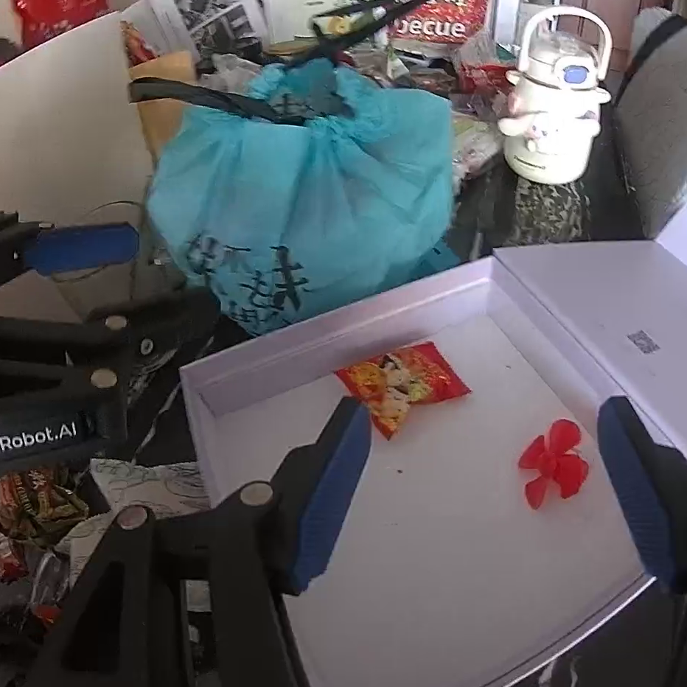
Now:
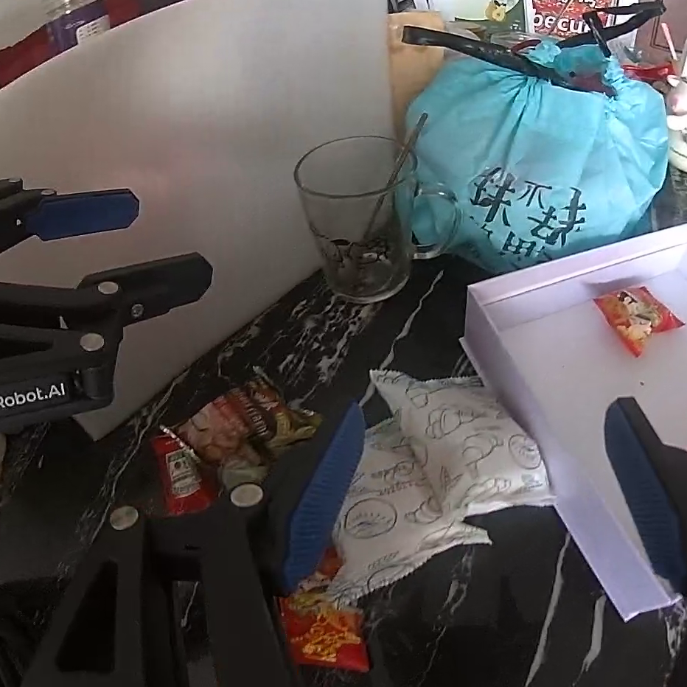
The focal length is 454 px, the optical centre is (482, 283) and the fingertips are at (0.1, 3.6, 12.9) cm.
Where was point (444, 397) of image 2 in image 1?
[141, 492]
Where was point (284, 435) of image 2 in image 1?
[46, 512]
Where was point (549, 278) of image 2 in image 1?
[278, 350]
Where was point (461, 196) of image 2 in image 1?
[183, 264]
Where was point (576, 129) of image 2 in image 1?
[278, 173]
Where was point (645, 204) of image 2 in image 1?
[426, 239]
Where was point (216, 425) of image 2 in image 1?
[0, 500]
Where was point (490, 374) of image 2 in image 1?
[205, 465]
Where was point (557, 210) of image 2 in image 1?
[265, 274]
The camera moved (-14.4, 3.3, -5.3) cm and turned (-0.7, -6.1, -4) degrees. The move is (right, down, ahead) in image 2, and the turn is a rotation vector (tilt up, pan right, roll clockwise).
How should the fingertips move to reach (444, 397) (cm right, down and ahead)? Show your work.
Match in image 1: (141, 492)
Lens distortion: too large to triangulate
Estimated depth ≈ 23.5 cm
Right of the camera = (x − centre x) × depth / focal length = (444 − 482) × 23.5 / 454 = -2.0 cm
Down from the camera = (y − centre y) × depth / focal length = (397 − 283) × 23.5 / 454 = 5.9 cm
From the fingertips = (right, down, depth) − fingertips = (-2.0, 5.9, 23.5) − (0.1, 3.6, 12.9) = (-2.1, 2.3, 10.6) cm
Between the fingers? no
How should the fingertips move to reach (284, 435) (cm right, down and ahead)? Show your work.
Match in image 1: (46, 512)
Lens distortion: too large to triangulate
Estimated depth ≈ 23.0 cm
Right of the camera ≈ -11.2 cm
Down from the camera ≈ 8.6 cm
From the fingertips = (right, down, depth) − fingertips = (-11.2, 8.6, 23.0) − (0.1, 3.6, 12.9) = (-11.3, 5.0, 10.1) cm
Between the fingers? no
